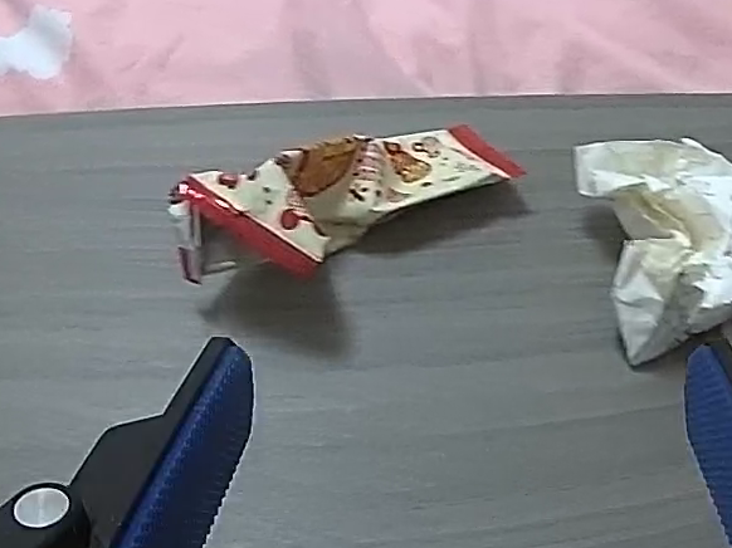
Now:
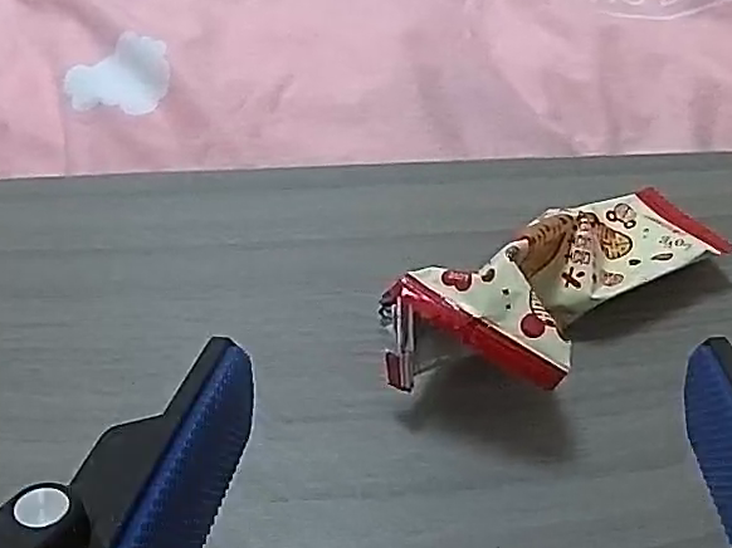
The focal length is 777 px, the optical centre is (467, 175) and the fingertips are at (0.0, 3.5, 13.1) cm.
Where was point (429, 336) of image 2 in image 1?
[220, 238]
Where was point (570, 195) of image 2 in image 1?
[385, 129]
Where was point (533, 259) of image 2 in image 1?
[314, 173]
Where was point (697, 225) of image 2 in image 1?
[500, 156]
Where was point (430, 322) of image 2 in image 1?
[215, 222]
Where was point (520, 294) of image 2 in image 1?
[280, 193]
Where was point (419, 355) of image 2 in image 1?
[211, 253]
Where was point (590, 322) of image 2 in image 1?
[377, 236]
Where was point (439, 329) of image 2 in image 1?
[226, 231]
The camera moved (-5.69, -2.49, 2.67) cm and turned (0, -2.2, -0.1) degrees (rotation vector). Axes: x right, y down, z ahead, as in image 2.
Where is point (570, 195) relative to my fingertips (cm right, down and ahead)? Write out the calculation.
Match in image 1: (385, 129)
Lens distortion: small
Without the rotation = (385, 129) rotated by (0, 2.2, 0.1) degrees = (415, 129)
Disparity in x = 415 − 570 = -155 px
Pixels from centre = 415 − 467 = -52 px
Depth = (focal length × move right − pixels from centre × move ahead) / disparity = (777 × (-5.69) − (-52) × 2.67) / (-155) = (-4421.13 − (-138.84)) / (-155) = -4282.29 / (-155) = 27.6 cm
Right of the camera = (x − centre x) × depth / focal length = (570 − 467) × 27.6 / 777 = 3.7 cm
Down from the camera = (y − centre y) × depth / focal length = (195 − 175) × 27.6 / 777 = 0.7 cm
Offset = (right, down, depth) − fingertips = (3.7, 0.7, 27.6) − (0.0, 3.5, 13.1) = (3.7, -2.8, 14.5) cm
Is that point where the fingertips would close? no
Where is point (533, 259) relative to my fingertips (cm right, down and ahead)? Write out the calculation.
Match in image 1: (314, 173)
Lens distortion: small
Without the rotation = (314, 173) rotated by (0, 2.2, 0.1) degrees = (345, 173)
Disparity in x = 345 − 533 = -188 px
Pixels from centre = 345 − 467 = -122 px
Depth = (focal length × move right − pixels from centre × move ahead) / disparity = (777 × (-5.69) − (-122) × 2.67) / (-188) = (-4421.13 − (-325.74)) / (-188) = -4095.39 / (-188) = 21.8 cm
Right of the camera = (x − centre x) × depth / focal length = (533 − 467) × 21.8 / 777 = 1.9 cm
Down from the camera = (y − centre y) × depth / focal length = (259 − 175) × 21.8 / 777 = 2.4 cm
Offset = (right, down, depth) − fingertips = (1.9, 2.4, 21.8) − (0.0, 3.5, 13.1) = (1.9, -1.1, 8.7) cm
Is that point where the fingertips would close? no
